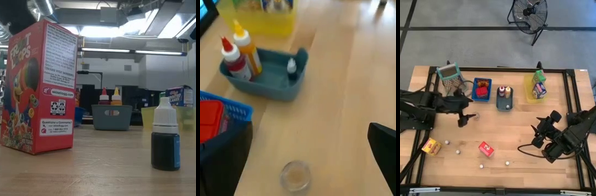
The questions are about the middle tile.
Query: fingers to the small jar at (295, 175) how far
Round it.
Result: 8 in
